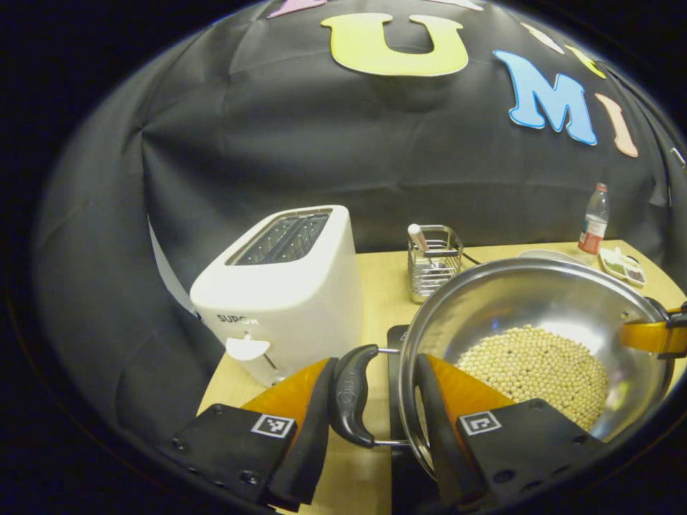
[request] Which one is more distant from the lens: the spot at (339, 169) or the pot near (544, 301)?
[reply] I'd go with the spot at (339, 169).
[request] Is the spot at (280, 167) nearer to the camera than the spot at (303, 395), or the other way round?
[reply] The spot at (303, 395) sits closer.
[request] How far apart, point to point, are the spot at (273, 393) and the pot near (544, 301)?
[reply] Around 10.9 inches, point to point.
